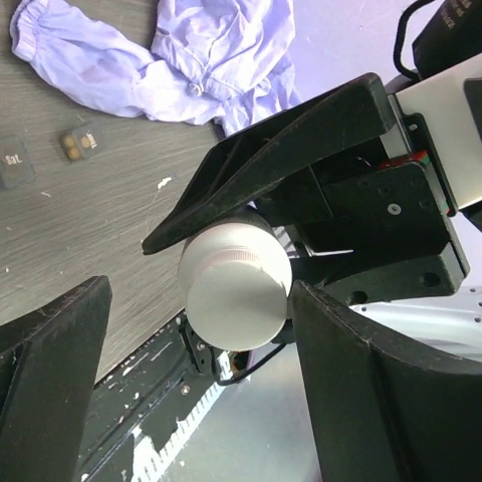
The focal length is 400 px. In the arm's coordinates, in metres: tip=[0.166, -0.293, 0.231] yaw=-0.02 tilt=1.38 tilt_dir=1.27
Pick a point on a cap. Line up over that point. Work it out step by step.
Cap: pixel (235, 270)
Spot straight below the gripper: (199, 287)
Gap right in the image: about 0.003 m
Gap up in the image: about 0.005 m
Image right, in the arm's axes = (cos(yaw), sin(yaw)) = (cos(-0.02), sin(-0.02)) = (1.000, -0.020)
Image up, in the arm's axes = (-sin(yaw), cos(yaw)) = (0.020, 1.000)
Move = gap right * image right + gap up * image up = 0.003 * (1.000, -0.020) + 0.005 * (0.020, 1.000) = (0.003, 0.005) m
New position = tip + move = (0.166, -0.293) + (0.003, 0.005) = (0.169, -0.288) m
Distance to move = sqrt(0.003^2 + 0.005^2) = 0.006 m
Lined up before the move (within 0.02 m)? 0.006 < 0.02, so yes
